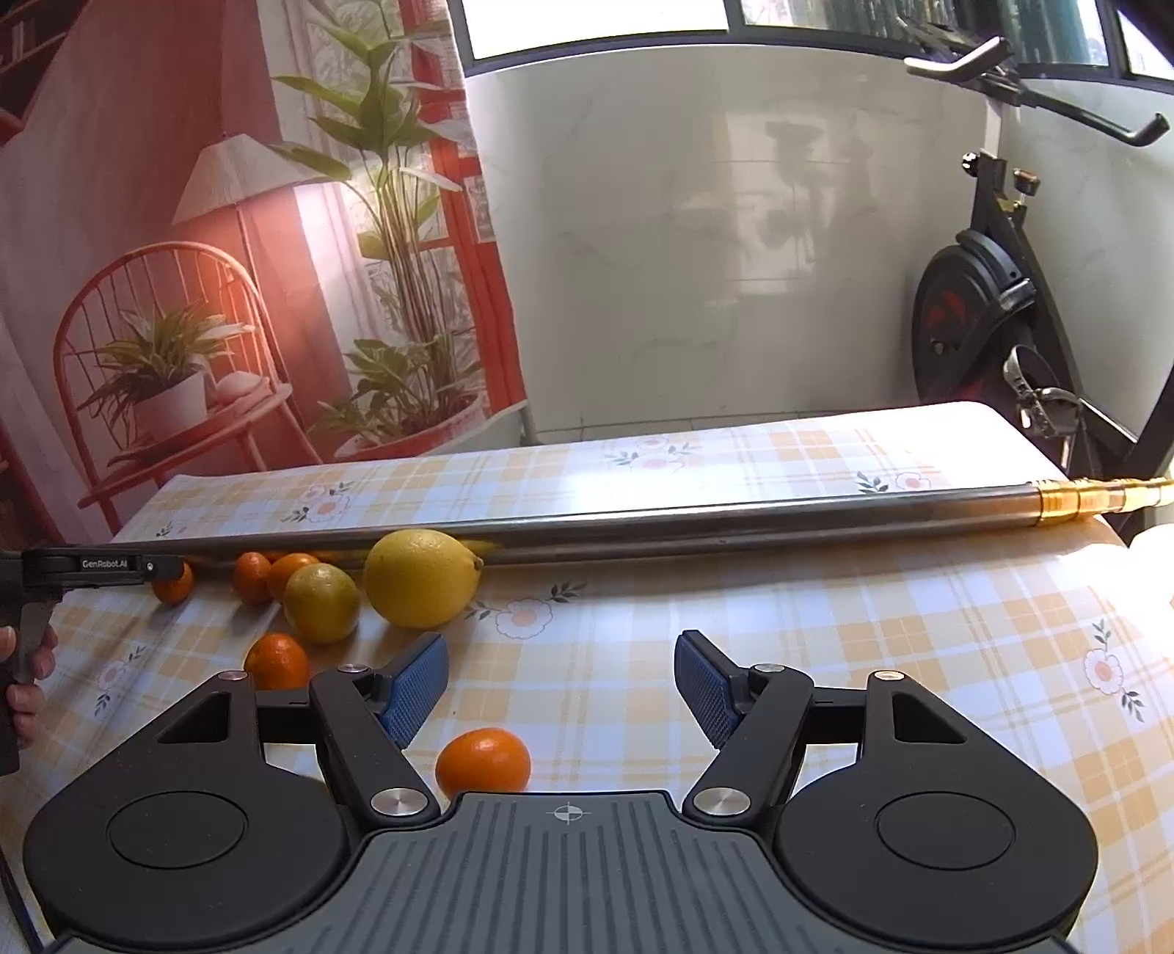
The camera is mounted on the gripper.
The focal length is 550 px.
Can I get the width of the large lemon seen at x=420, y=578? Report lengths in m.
Approximately 0.061 metres.
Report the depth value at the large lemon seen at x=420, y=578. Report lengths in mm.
Approximately 275 millimetres.
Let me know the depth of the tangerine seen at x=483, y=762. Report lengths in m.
Approximately 0.194 metres.
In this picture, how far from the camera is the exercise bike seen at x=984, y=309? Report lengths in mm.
Approximately 761 millimetres.
